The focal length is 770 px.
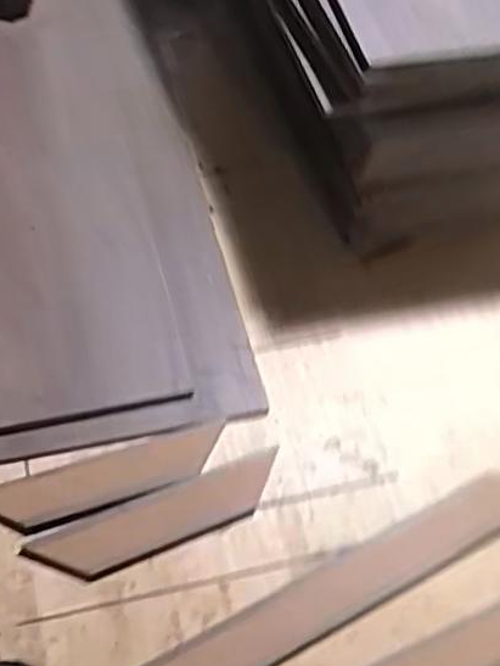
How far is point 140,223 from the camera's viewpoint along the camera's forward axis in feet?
2.503

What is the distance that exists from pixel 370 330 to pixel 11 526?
37.0 cm

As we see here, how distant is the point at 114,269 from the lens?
727 mm

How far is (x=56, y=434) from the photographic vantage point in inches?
25.40

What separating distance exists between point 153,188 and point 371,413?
12.24 inches

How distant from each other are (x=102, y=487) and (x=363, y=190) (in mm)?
353

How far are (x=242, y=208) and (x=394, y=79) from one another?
0.224 meters

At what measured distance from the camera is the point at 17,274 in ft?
2.337

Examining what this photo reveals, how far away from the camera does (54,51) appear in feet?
3.047

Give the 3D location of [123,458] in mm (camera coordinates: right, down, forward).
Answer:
(-106, 105, 639)

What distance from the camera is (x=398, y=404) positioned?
2.283 ft

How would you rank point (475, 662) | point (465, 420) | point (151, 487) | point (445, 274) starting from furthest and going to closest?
point (445, 274) > point (465, 420) > point (151, 487) > point (475, 662)

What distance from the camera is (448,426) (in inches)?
27.29

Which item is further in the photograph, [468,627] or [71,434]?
[71,434]

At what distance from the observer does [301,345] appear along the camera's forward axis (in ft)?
2.387

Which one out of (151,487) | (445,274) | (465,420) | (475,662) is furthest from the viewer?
(445,274)

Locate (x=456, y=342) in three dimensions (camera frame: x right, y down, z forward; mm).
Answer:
(192, 10, 734)

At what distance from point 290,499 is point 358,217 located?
283mm

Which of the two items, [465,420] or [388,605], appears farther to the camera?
[465,420]

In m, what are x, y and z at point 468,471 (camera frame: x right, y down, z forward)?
(0.187, 0.119, 0.665)

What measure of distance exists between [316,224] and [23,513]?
1.317 ft

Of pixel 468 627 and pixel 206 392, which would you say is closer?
pixel 468 627

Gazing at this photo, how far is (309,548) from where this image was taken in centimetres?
61.4
